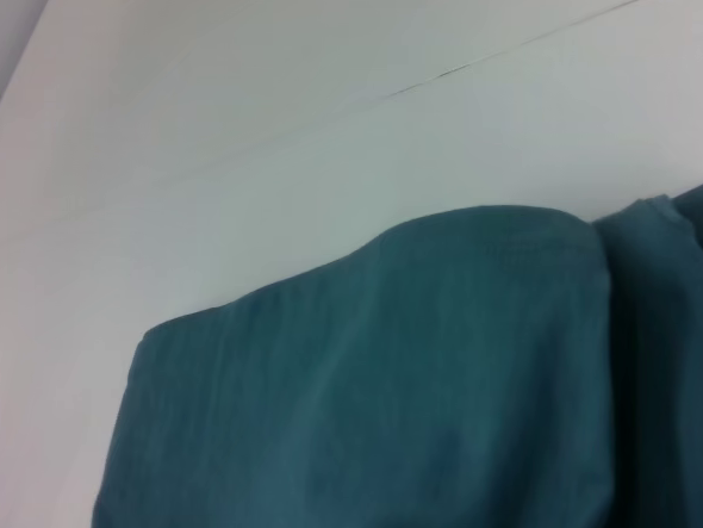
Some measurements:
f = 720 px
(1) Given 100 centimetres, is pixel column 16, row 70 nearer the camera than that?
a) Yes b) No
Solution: a)
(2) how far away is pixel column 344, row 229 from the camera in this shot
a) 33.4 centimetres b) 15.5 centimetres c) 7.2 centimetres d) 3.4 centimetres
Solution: a)
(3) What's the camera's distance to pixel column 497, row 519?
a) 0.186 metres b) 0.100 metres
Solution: a)
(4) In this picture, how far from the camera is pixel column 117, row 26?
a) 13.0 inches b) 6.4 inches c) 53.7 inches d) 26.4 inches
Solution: d)
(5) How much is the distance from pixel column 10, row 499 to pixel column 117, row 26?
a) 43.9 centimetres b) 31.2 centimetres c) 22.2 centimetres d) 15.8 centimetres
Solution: a)
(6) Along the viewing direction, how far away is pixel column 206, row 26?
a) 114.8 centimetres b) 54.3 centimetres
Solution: b)
